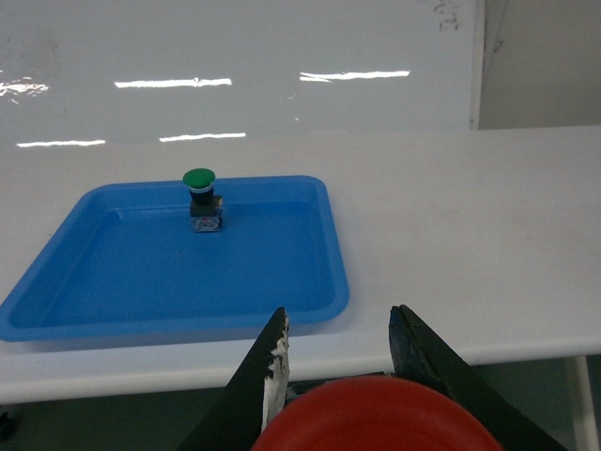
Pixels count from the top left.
**Tell me whether the red button at x=376, y=417 is closer to the camera than the surface at x=100, y=382. Answer in JSON.**
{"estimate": true}

**Depth of the surface at x=484, y=344 from the viewer? Measure in centimetres. No need to be exact. Answer in JSON.**
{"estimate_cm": 35}

**how far behind the surface at x=400, y=400, depth-wise, is the surface at x=56, y=233? Measure in centimetres. No need to be exact. Answer in JSON.**
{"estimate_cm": 37}

**How much is the distance from the surface at x=198, y=387 to the red button at x=376, y=417? Measure in centimetres. No need to be exact. Answer in JSON.**
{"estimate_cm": 31}

**what is distance of the surface at x=185, y=165 to the camera
Measure in centimetres. No need to be exact. Answer in JSON.**
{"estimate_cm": 63}

**How far off is the surface at x=198, y=387 from whoever took this picture? Measure in centimetres. No need to be exact. Answer in JSON.**
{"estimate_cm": 33}

**Depth of the surface at x=376, y=177 from the viewer? Measure in centimetres. No need to be exact. Answer in JSON.**
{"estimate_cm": 59}

**Estimate the real-world distance between the surface at x=56, y=233 and the surface at x=185, y=165. Measure in centimetres. No need to be exact. Answer in JSON.**
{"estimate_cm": 24}

